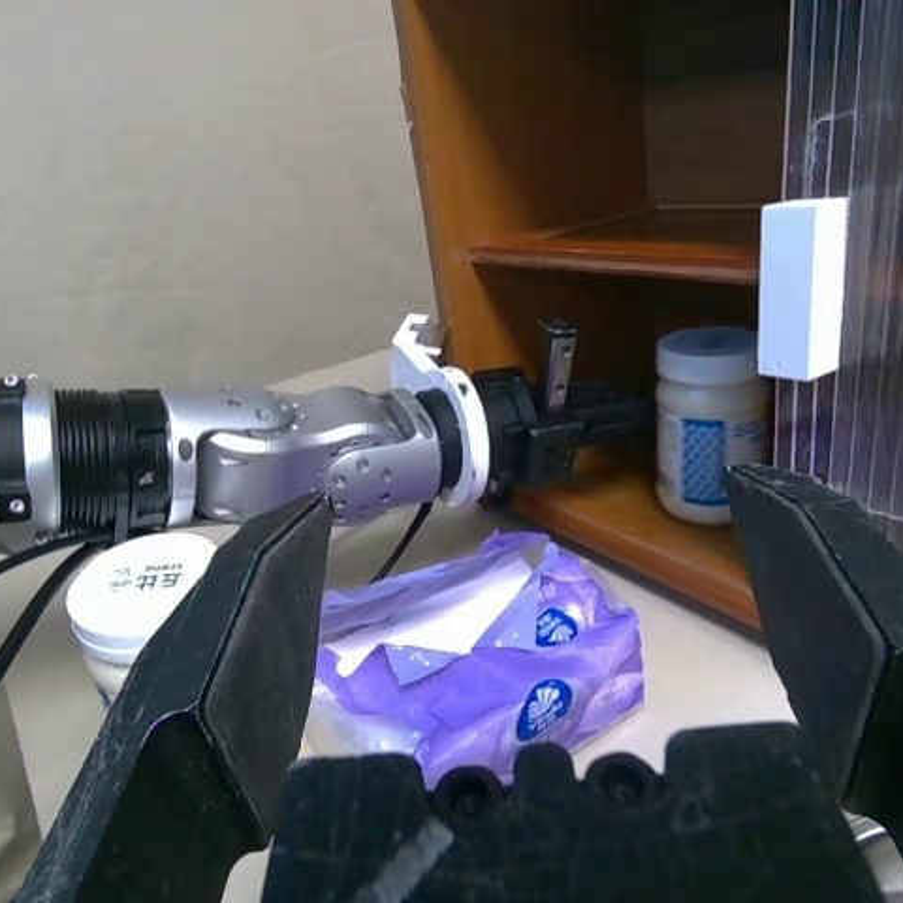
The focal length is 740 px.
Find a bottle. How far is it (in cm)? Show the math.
Location: (713, 396)
Opposite edges: (712, 328), (712, 523)
Size in pixels = 523 − 328 = 195 px
Real size ≈ 9.7 cm
Depth = focal length × real size ÷ size in pixels = 740 × 9.7 ÷ 195 = 36.8 cm
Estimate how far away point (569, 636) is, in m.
0.282
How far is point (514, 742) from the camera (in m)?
0.248
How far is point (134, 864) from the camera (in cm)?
6.1
